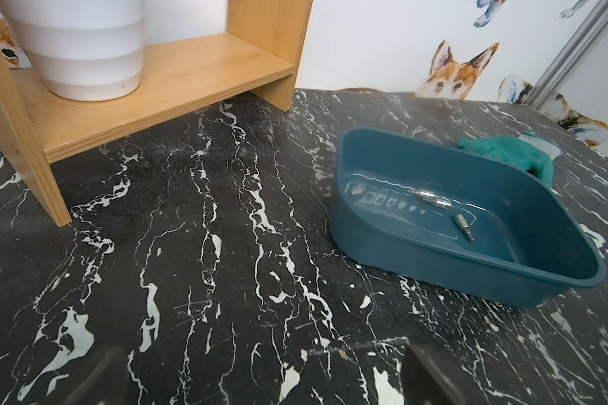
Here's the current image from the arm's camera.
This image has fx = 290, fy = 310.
Of the two, the teal storage box and the teal-green rubber glove, which is closest to the camera?
A. the teal-green rubber glove B. the teal storage box
Answer: B
Width across the teal storage box, please.
A. 24.1cm B. 60.4cm C. 95.6cm D. 38.1cm
Answer: A
